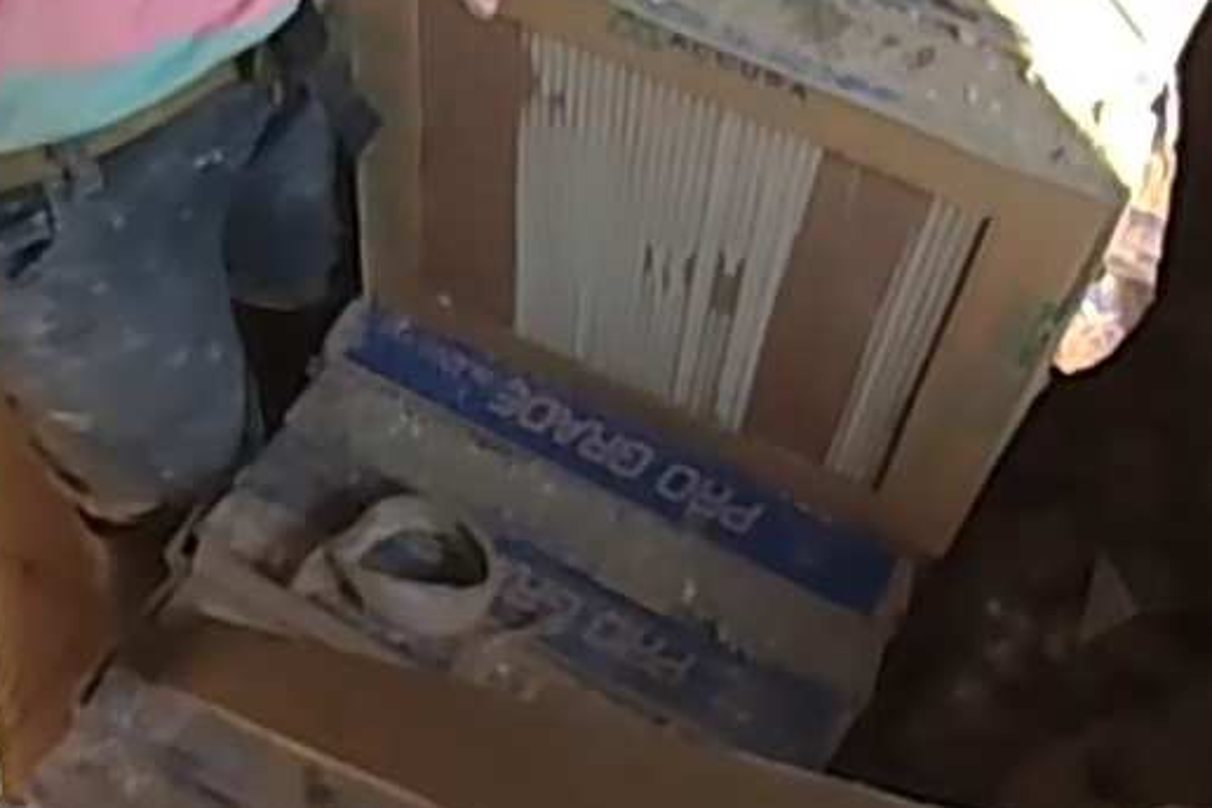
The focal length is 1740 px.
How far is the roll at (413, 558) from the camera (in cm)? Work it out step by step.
Endpoints: (331, 561), (494, 561)
True size ~ 10.0 cm
Size in the image = 494 - 331 = 163 px
Depth = focal length * true size / size in the image = 1740 * 10.0 / 163 = 106.7 cm
